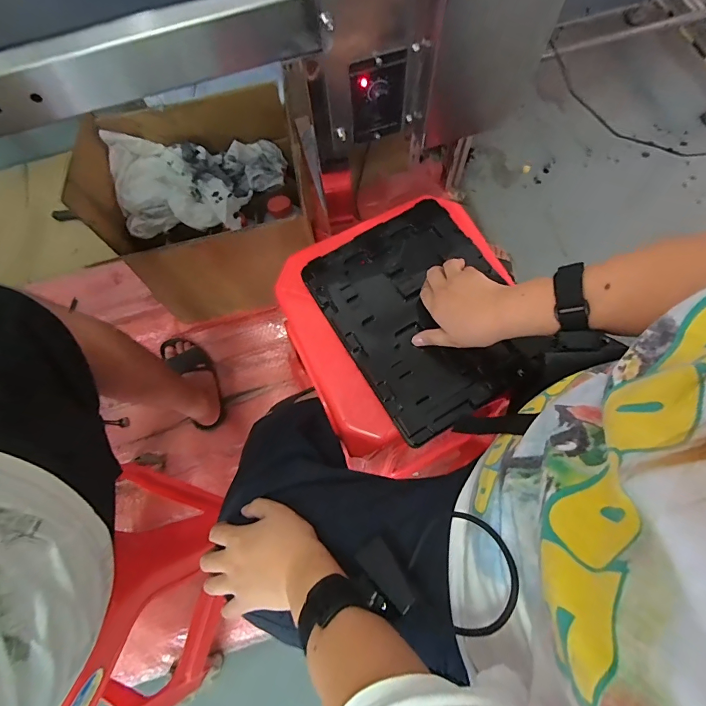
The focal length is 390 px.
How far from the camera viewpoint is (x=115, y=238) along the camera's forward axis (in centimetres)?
77.5

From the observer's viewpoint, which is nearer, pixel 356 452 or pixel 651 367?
pixel 651 367

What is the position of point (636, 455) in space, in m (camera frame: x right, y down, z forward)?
(0.131, 0.047, 0.183)

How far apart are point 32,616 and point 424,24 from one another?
637 millimetres

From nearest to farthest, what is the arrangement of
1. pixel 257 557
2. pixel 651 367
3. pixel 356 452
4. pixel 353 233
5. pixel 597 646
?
1. pixel 597 646
2. pixel 651 367
3. pixel 257 557
4. pixel 356 452
5. pixel 353 233

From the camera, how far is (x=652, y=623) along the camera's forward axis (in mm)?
141

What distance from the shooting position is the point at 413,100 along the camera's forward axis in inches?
17.86

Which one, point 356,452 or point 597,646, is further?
point 356,452

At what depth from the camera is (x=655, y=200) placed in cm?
117.4

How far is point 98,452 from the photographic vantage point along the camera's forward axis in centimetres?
52.1

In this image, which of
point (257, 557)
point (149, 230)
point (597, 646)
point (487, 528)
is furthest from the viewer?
point (149, 230)

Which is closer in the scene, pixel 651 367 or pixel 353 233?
pixel 651 367

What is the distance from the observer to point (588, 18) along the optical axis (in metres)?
1.43

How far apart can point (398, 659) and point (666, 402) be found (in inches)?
9.13

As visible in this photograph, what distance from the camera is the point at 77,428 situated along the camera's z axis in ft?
1.71

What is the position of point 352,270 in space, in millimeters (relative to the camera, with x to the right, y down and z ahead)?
(0, -113, 538)

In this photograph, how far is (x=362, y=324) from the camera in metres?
0.51

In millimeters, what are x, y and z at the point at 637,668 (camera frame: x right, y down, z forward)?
(100, 111, 139)

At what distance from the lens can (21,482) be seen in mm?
403

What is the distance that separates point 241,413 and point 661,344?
2.957ft

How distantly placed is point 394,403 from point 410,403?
0.062 feet

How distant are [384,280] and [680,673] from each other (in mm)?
462

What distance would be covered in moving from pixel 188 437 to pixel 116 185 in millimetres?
590
